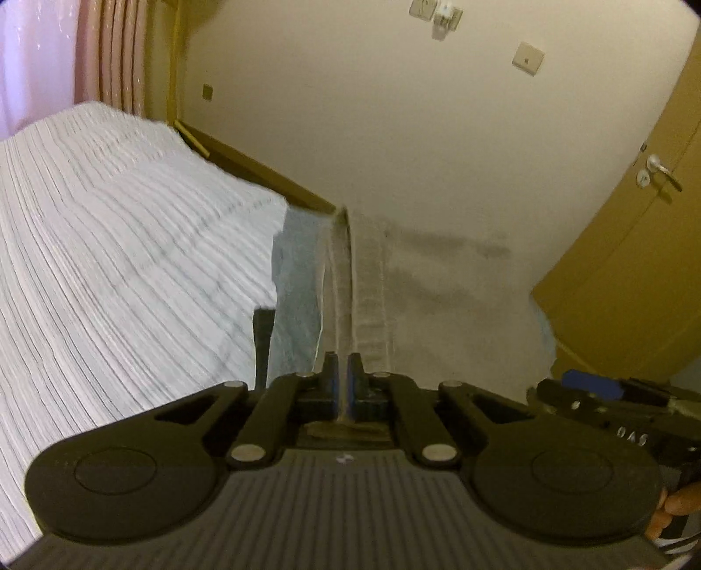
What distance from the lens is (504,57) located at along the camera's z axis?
798 millimetres

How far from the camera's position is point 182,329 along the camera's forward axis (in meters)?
0.38

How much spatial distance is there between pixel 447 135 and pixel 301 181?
71.2cm

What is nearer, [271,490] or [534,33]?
[271,490]

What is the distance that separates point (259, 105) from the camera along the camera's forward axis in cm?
132.1

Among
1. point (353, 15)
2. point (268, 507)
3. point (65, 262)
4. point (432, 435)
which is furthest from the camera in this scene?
point (353, 15)

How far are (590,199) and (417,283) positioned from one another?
110.4 cm

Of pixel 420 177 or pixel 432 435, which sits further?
pixel 420 177

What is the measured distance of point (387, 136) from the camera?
1.16m

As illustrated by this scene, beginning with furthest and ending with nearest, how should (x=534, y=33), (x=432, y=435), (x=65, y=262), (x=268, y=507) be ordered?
(x=534, y=33) → (x=65, y=262) → (x=432, y=435) → (x=268, y=507)

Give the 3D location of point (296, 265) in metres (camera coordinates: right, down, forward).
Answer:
(-0.042, -0.018, 0.266)

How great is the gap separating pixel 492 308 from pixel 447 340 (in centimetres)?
6.8

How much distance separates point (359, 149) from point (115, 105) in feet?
3.89

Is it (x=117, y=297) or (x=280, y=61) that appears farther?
(x=280, y=61)

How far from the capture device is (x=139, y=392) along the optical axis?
31.7 cm

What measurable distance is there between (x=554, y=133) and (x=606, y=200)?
311 millimetres

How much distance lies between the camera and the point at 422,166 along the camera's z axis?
1.18 m

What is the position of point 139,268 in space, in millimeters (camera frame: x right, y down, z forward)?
(-305, -28, 410)

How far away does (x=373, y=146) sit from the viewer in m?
1.22

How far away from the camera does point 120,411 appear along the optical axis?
295mm

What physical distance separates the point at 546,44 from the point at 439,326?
1105mm

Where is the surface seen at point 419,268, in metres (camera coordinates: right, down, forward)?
(0.056, -0.015, 0.250)

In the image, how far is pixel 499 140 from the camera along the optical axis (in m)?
0.98
